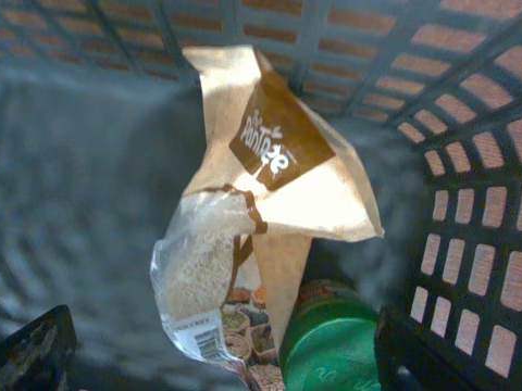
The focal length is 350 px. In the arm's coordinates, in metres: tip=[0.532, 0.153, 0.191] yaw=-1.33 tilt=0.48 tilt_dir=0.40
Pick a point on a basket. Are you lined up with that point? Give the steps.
Basket: pixel (494, 282)
Where the gripper would land: (243, 267)
Gap right in the image ≈ 0.130 m
Gap up in the image ≈ -0.007 m
Image right, in the arm's axes = (cos(yaw), sin(yaw)) = (cos(-1.33), sin(-1.33)) = (0.238, -0.971)
Image up, in the arm's axes = (-sin(yaw), cos(yaw)) = (0.971, 0.238)
Move = gap right × image right + gap up × image up = 0.130 × (0.238, -0.971) + (-0.007) × (0.971, 0.238) = (0.024, -0.128) m
New position = tip + move = (0.532, 0.153) + (0.024, -0.128) = (0.556, 0.025) m
Length of the move = √(0.024² + (-0.128)²) = 0.130 m
Lined up (within 0.02 m)? 0.130 ≥ 0.02, so no
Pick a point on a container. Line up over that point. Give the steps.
Container: pixel (326, 351)
Where the gripper would land: (243, 267)
Gap right in the image ≈ 0.043 m
Gap up in the image ≈ -0.043 m
Image right, in the arm's axes = (cos(yaw), sin(yaw)) = (cos(-1.33), sin(-1.33)) = (0.238, -0.971)
Image up, in the arm's axes = (-sin(yaw), cos(yaw)) = (0.971, 0.238)
Move = gap right × image right + gap up × image up = 0.043 × (0.238, -0.971) + (-0.043) × (0.971, 0.238) = (-0.032, -0.052) m
New position = tip + move = (0.532, 0.153) + (-0.032, -0.052) = (0.500, 0.101) m
Length of the move = √((-0.032)² + (-0.052)²) = 0.061 m
Lined up already (within 0.02 m)? 0.061 ≥ 0.02, so no
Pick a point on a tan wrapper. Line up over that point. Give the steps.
Tan wrapper: pixel (278, 191)
Where the gripper would land: (243, 267)
Gap right in the image ≈ 0.018 m
Gap up in the image ≈ 0.040 m
Image right, in the arm's axes = (cos(yaw), sin(yaw)) = (cos(-1.33), sin(-1.33)) = (0.238, -0.971)
Image up, in the arm's axes = (-sin(yaw), cos(yaw)) = (0.971, 0.238)
Move = gap right × image right + gap up × image up = 0.018 × (0.238, -0.971) + 0.040 × (0.971, 0.238) = (0.043, -0.008) m
New position = tip + move = (0.532, 0.153) + (0.043, -0.008) = (0.575, 0.145) m
Length of the move = √(0.043² + (-0.008)²) = 0.044 m
Lined up already (within 0.02 m)? 0.044 ≥ 0.02, so no
